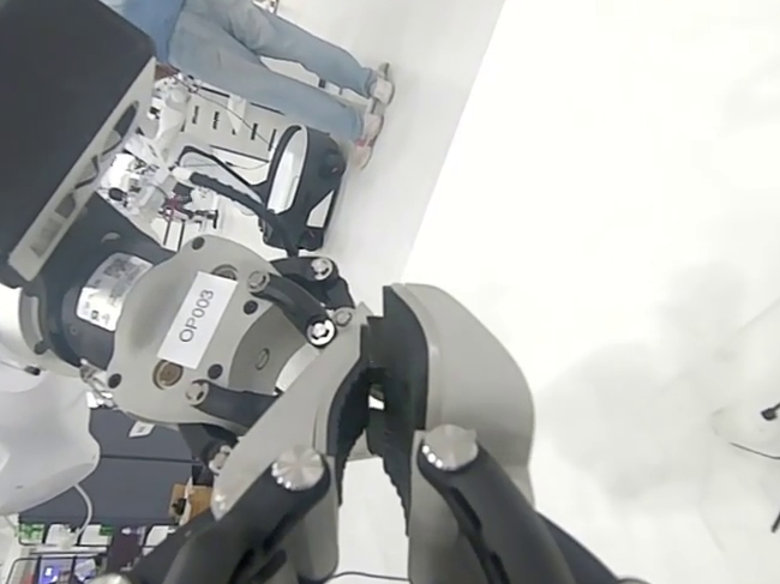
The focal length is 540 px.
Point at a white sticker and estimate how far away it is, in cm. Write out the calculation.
Location: (196, 323)
Opposite edges: (177, 363), (218, 277)
Span in the image = √((218 - 177)² + (363 - 277)²) = 95 px
True span ≈ 3.4 cm
Depth = focal length · true span / span in the image = 540 · 3.4 / 95 = 19.3 cm
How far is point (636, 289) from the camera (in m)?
0.293
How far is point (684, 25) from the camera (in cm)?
30.0
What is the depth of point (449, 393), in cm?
10.0
